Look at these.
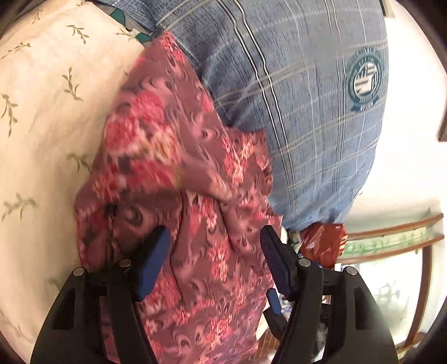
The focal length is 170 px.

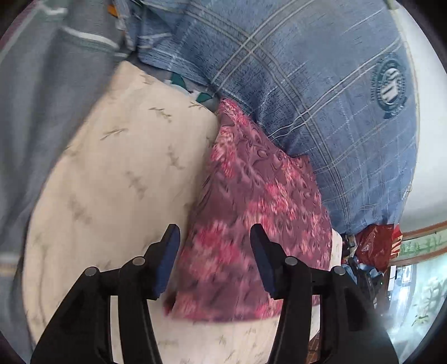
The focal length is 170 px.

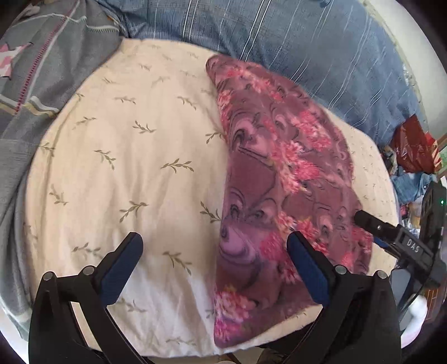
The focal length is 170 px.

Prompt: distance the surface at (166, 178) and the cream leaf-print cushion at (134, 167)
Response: 2.8 centimetres

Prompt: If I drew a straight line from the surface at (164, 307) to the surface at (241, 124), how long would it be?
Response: 14.7 centimetres

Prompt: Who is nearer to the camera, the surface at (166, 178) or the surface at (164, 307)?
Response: the surface at (164, 307)

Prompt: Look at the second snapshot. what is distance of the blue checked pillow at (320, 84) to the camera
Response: 20.9 centimetres

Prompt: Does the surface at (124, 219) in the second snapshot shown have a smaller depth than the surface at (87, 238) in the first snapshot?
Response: no

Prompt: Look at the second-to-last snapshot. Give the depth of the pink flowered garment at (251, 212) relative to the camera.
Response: 18.2 centimetres

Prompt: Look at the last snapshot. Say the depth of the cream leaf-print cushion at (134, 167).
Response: 12.5 centimetres

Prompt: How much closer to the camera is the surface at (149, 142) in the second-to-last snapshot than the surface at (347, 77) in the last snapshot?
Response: 17.6 centimetres

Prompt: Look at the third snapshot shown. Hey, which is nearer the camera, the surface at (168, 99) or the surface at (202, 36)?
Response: the surface at (168, 99)

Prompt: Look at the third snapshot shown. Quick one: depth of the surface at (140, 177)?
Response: 12.4 centimetres

